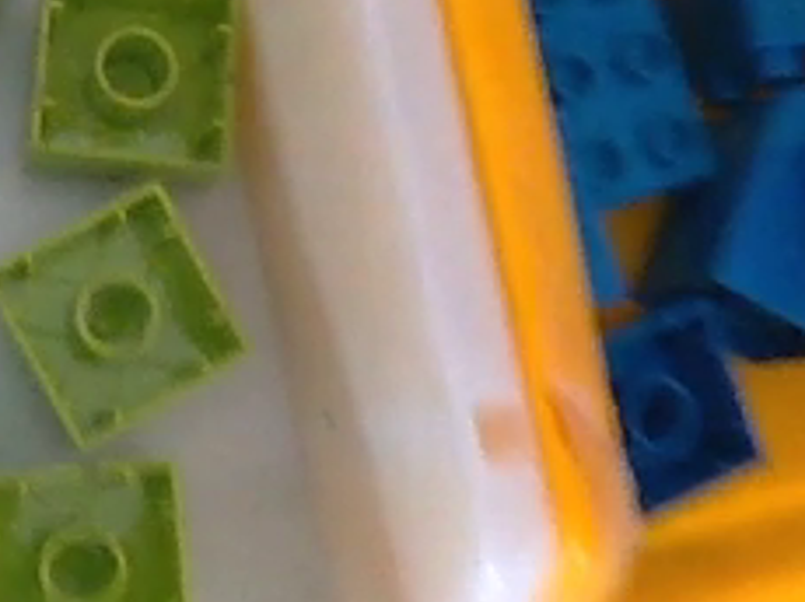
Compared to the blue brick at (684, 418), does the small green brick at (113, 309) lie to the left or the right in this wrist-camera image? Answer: Left.
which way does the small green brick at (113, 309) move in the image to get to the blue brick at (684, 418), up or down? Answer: Down.
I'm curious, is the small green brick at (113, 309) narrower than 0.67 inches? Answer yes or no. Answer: No.
